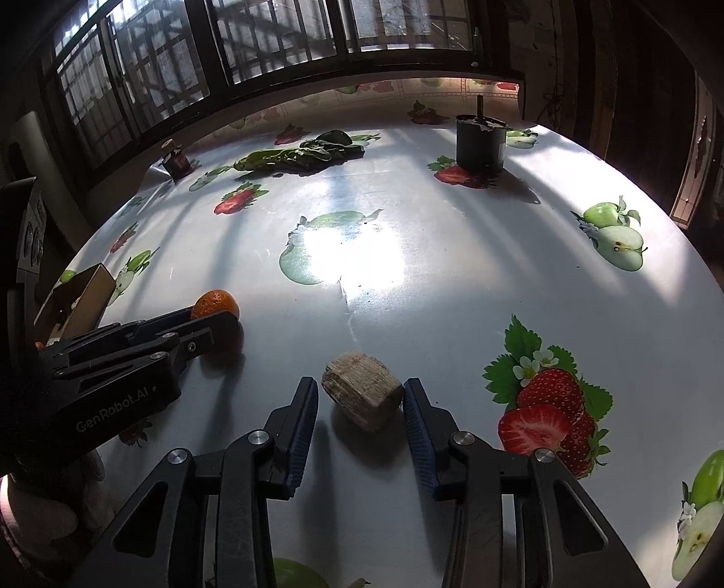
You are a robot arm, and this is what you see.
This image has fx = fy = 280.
<question>Compute the norm of the vector from point x=142, y=254 to point x=291, y=447.
1. 25 cm
2. 12 cm
3. 18 cm
4. 35 cm</question>
<answer>4</answer>
<question>Which is at less depth: point x=216, y=372 or point x=291, y=447?
1. point x=291, y=447
2. point x=216, y=372</question>
<answer>1</answer>
<question>How far into the scene is point x=251, y=133, counting from the camera?
1. 49 cm
2. 383 cm
3. 97 cm
4. 193 cm</question>
<answer>1</answer>
<question>How far away does point x=142, y=254 sit from the point where this was shot?
1. 55 cm
2. 28 cm</question>
<answer>2</answer>
<question>Find the distance between point x=254, y=237 and the camera.
1. 12 cm
2. 24 cm</question>
<answer>2</answer>
